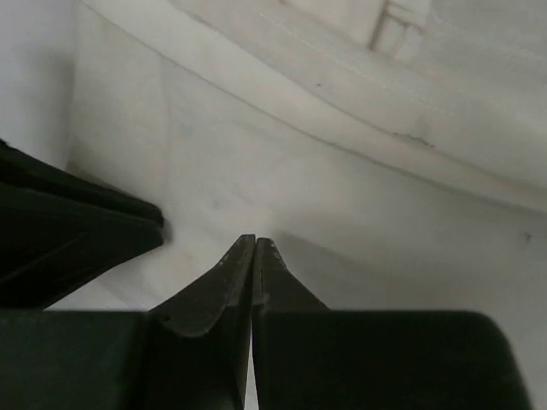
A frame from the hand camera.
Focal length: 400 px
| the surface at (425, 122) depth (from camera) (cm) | 15.0 |
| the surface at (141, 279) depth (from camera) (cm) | 25.1 |
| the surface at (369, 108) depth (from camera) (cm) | 15.9 |
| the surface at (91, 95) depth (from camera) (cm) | 23.3 |
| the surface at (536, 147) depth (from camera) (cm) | 13.6 |
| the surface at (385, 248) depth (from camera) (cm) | 17.0 |
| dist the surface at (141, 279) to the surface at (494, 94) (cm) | 21.4 |
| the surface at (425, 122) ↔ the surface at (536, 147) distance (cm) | 3.8 |
